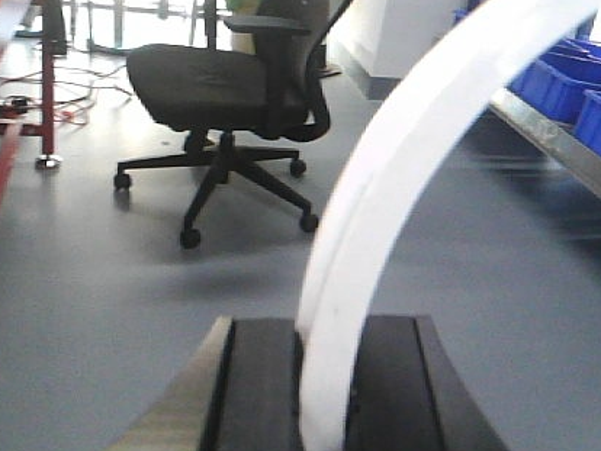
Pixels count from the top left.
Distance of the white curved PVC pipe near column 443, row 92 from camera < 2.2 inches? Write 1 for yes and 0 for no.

0

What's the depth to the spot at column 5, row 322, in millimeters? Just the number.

1683

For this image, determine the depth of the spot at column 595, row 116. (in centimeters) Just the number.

205

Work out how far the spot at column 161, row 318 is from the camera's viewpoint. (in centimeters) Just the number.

176

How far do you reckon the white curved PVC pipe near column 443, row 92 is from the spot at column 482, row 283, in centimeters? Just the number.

204

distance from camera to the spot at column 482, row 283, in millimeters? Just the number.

2056

